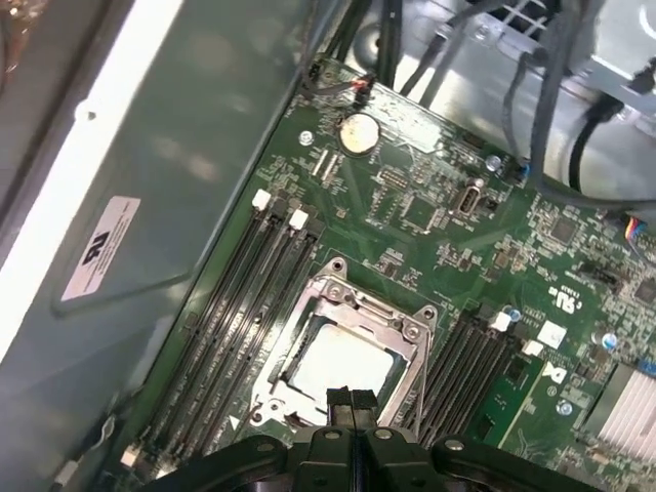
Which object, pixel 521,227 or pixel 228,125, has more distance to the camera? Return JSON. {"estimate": "pixel 521,227"}
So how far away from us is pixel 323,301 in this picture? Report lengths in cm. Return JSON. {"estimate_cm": 21.5}
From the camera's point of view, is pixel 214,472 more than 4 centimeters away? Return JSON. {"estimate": true}
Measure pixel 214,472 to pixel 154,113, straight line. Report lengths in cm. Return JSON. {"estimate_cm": 8.6}
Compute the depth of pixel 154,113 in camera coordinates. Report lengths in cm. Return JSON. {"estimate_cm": 9.7}
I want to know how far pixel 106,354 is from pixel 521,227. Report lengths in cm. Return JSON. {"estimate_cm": 21.0}
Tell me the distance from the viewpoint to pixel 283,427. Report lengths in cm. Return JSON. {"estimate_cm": 22.4}
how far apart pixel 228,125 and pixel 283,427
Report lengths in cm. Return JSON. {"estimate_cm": 16.3}
